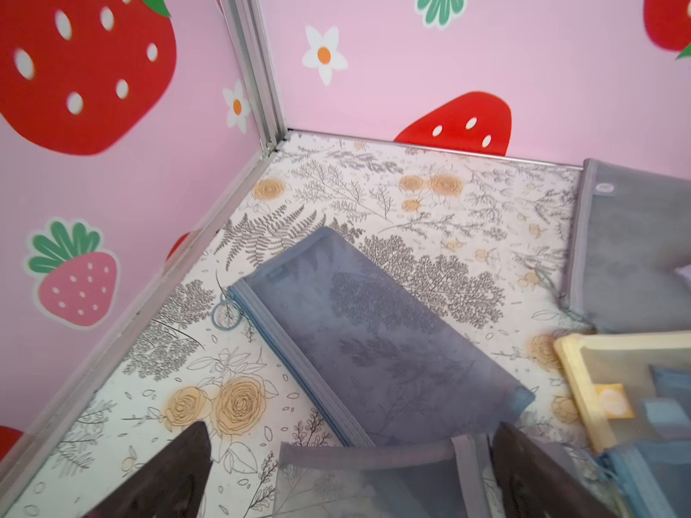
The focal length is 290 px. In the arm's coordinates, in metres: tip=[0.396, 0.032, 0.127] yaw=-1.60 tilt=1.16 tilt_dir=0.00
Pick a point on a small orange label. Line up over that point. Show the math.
Small orange label: at (611, 394)
Where the gripper would land: (366, 476)
Offset right in the picture ≈ 0.168 m
Offset up in the picture ≈ 0.042 m
Picture right, in the arm's axes = (cos(yaw), sin(yaw)) = (cos(-1.60), sin(-1.60)) = (-0.029, -1.000)
Picture up, in the arm's axes = (-sin(yaw), cos(yaw)) = (1.000, -0.029)
Move = offset right · picture right + offset up · picture up = 0.168 · (-0.029, -1.000) + 0.042 · (1.000, -0.029) = (0.037, -0.169) m
New position = tip + move = (0.396, 0.032) + (0.037, -0.169) = (0.433, -0.137) m
Distance to move = √(0.037² + (-0.169)²) = 0.173 m
Already lined up (within 0.02 m)? 0.173 ≥ 0.02, so no
